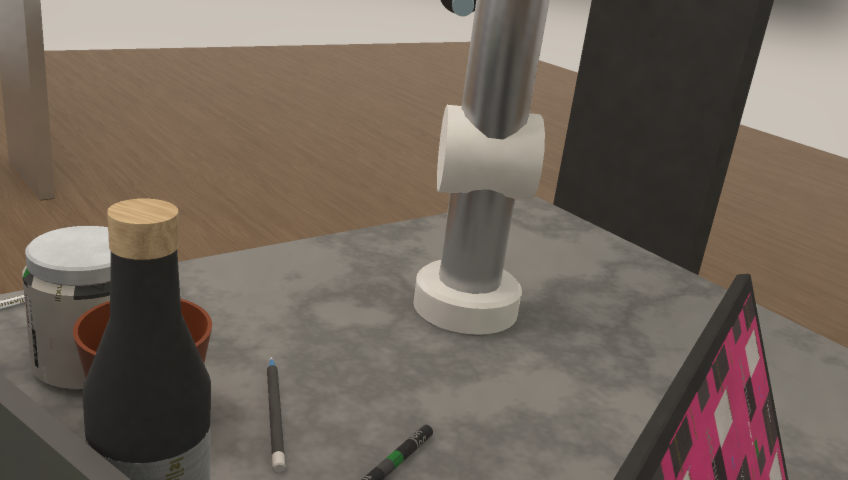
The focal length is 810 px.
Between the pen at x=275, y=418 and the bottle at x=148, y=357, the distance is 24 cm.
When the bottle at x=148, y=357 and the spot at pixel x=308, y=349 are compared by camera distance, the farther is the spot at pixel x=308, y=349.
Subtracting the depth of the spot at pixel x=692, y=447 from that of the spot at pixel x=352, y=402 gives 29 cm.
